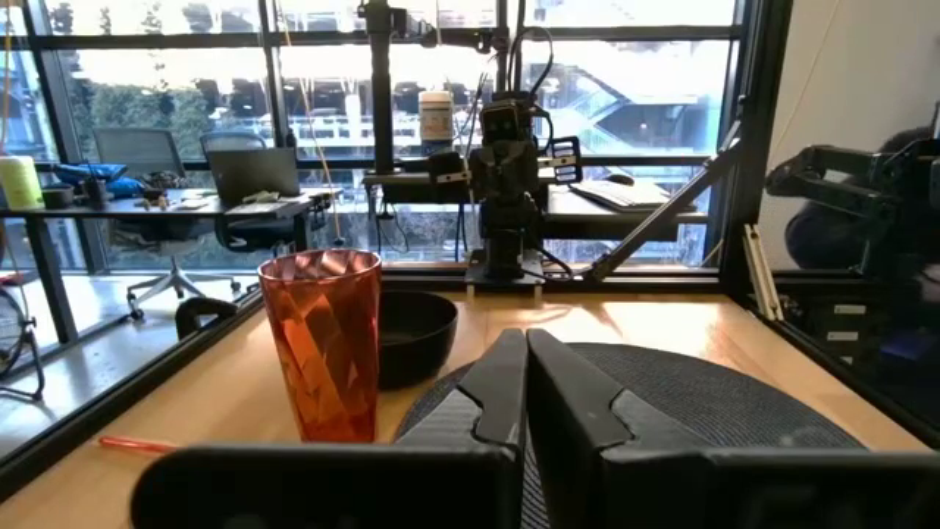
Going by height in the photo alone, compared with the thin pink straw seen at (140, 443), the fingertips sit higher.
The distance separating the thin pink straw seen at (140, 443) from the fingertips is 17.1 inches.
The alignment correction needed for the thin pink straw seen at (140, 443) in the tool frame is 11.6 inches left and 8.7 inches down.
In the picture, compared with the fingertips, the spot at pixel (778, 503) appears lower.
